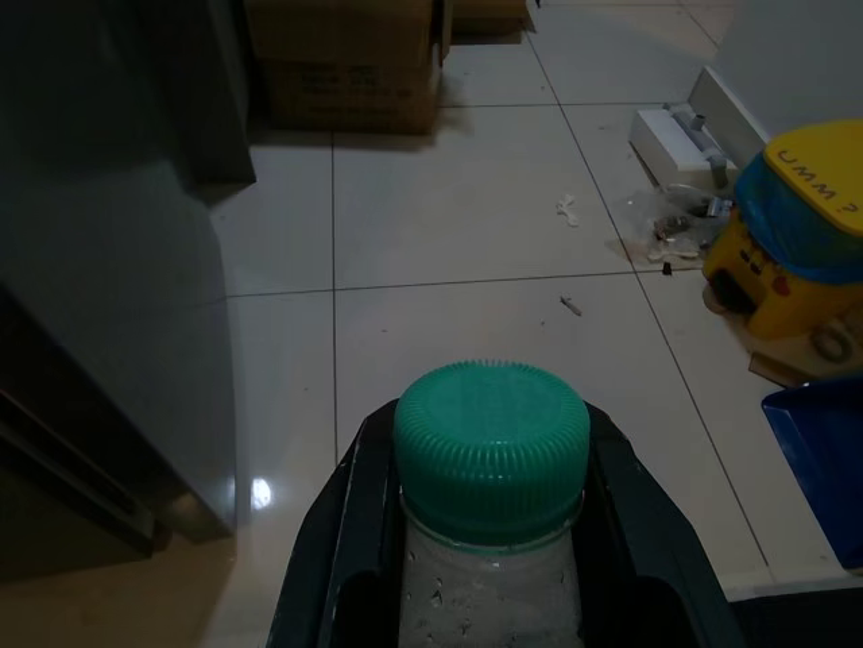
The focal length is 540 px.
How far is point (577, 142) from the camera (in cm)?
110.2
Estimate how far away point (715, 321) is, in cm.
88.7
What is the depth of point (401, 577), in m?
0.070
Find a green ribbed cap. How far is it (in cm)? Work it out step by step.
Pixel: (492, 435)
Edges: (395, 453), (587, 453)
Size in pixels = 587 - 395 = 192 px
Physical size ≈ 2.5 cm
Distance from the camera = focal length · physical size / size in pixels = 540 · 2.5 / 192 = 7.0 cm
